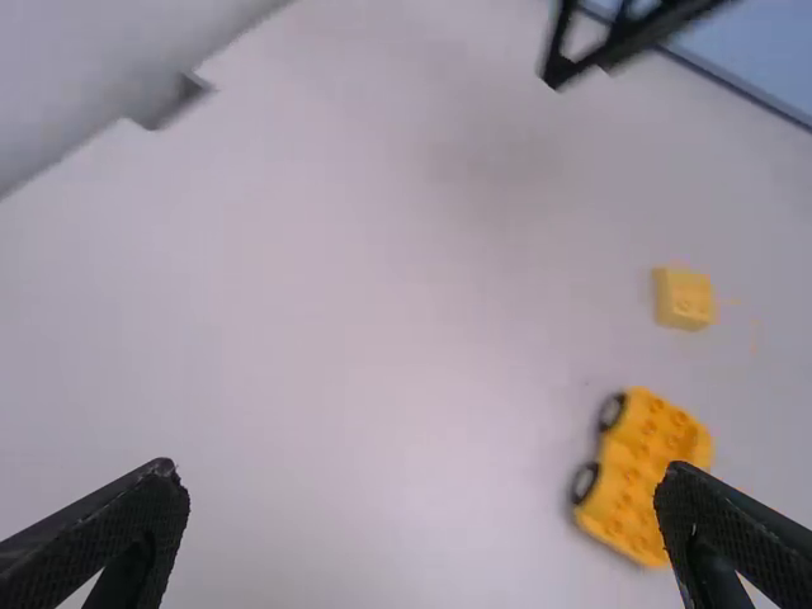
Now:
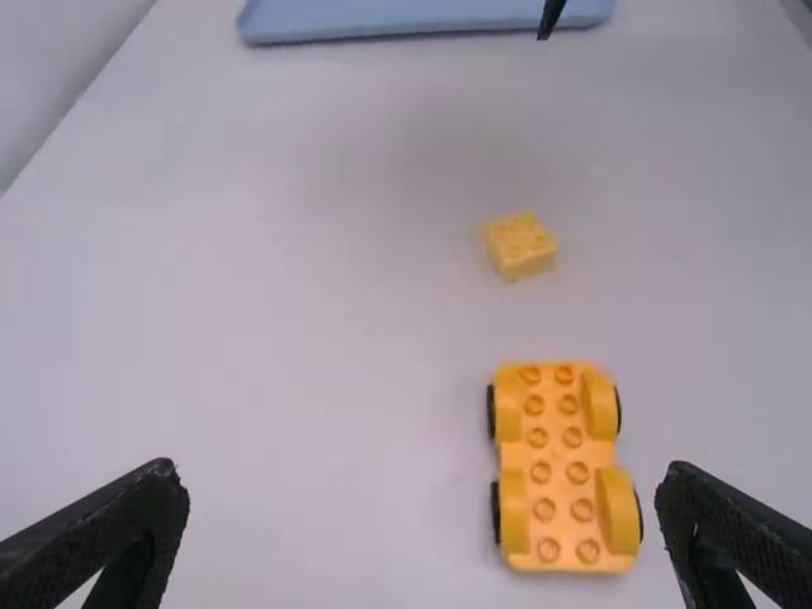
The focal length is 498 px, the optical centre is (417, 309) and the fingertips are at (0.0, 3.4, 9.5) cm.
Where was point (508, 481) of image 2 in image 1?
[608, 468]
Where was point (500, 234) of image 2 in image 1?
[679, 284]
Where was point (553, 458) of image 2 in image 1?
[644, 472]
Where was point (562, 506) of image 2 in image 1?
[635, 506]
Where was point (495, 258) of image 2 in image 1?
[664, 302]
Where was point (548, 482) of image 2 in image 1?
[633, 485]
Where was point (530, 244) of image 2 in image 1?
[699, 305]
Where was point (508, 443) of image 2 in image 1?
[617, 443]
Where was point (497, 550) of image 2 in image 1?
[571, 511]
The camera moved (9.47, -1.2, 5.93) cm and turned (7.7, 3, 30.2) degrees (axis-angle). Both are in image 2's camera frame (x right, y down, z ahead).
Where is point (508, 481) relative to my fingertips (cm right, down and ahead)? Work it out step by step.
In image 1: (608, 468)
Lens distortion: small
Corrected for the turn = (608, 468) rotated by (-7.7, -3, -30.2) degrees = (658, 422)
Disparity in x = 658 − 508 = 150 px
Pixels from centre = 658 − 417 = 241 px
Depth = (focal length × move right − pixels from centre × move ahead) / disparity = (498 × 9.47 − 241 × 5.93) / 150 = (4716.06 − 1429.13) / 150 = 3286.93 / 150 = 21.9 cm
Right of the camera = (x − centre x) × depth / focal length = (508 − 417) × 21.9 / 498 = 4.0 cm
Down from the camera = (y − centre y) × depth / focal length = (481 − 309) × 21.9 / 498 = 7.6 cm
Offset = (right, down, depth) − fingertips = (4.0, 7.6, 21.9) − (0.0, 3.4, 9.5) = (4.0, 4.2, 12.4) cm
Is that point where the fingertips would close? no
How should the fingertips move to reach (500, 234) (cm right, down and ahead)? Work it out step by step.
In image 1: (679, 284)
Lens distortion: small
Corrected for the turn = (679, 284) rotated by (-7.7, -3, -30.2) degrees = (615, 231)
Disparity in x = 615 − 500 = 115 px
Pixels from centre = 615 − 417 = 198 px
Depth = (focal length × move right − pixels from centre × move ahead) / disparity = (498 × 9.47 − 198 × 5.93) / 115 = (4716.06 − 1174.14) / 115 = 3541.92 / 115 = 30.8 cm
Right of the camera = (x − centre x) × depth / focal length = (500 − 417) × 30.8 / 498 = 5.1 cm
Down from the camera = (y − centre y) × depth / focal length = (234 − 309) × 30.8 / 498 = -4.6 cm
Offset = (right, down, depth) − fingertips = (5.1, -4.6, 30.8) − (0.0, 3.4, 9.5) = (5.1, -8.0, 21.3) cm
Is that point where the fingertips would close? no
